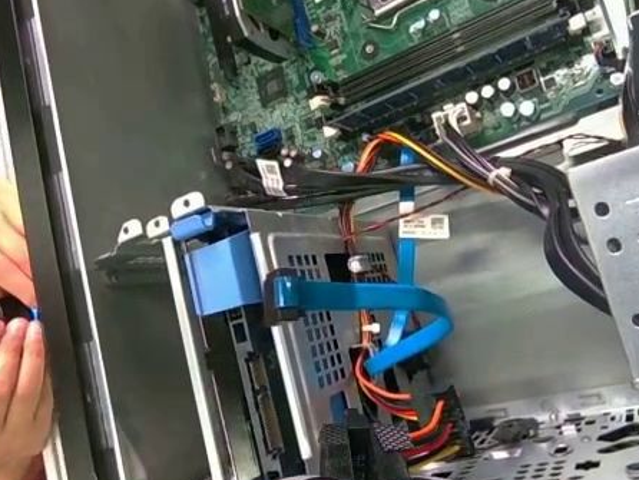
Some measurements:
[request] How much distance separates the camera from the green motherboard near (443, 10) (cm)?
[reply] Looks like 32.2 cm.
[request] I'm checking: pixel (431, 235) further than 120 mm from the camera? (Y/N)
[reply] Y
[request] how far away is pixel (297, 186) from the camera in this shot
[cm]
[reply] About 29.2 cm.
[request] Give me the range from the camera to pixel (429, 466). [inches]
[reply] 10.6 in, roughly.
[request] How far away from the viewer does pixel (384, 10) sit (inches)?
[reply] I'd say 13.2 in.
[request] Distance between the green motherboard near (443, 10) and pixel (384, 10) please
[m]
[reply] approx 0.036 m
